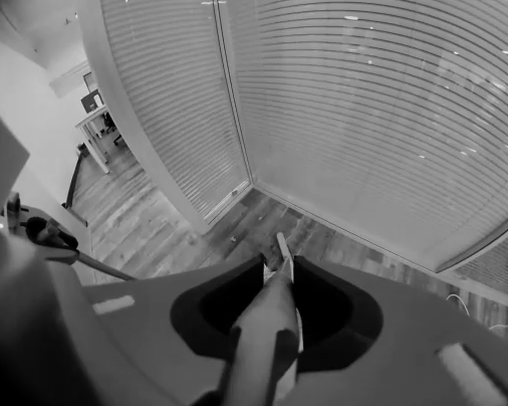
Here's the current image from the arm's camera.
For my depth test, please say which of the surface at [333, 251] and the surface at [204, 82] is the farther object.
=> The surface at [333, 251].
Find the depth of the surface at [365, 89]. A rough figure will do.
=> Maybe 270 mm.
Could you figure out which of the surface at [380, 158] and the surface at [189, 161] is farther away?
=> I'd go with the surface at [189, 161].
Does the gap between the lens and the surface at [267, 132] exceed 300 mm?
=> yep
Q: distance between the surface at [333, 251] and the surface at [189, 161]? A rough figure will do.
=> I'd say 816 mm.
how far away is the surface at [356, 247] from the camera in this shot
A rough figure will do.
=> Close to 675 mm.
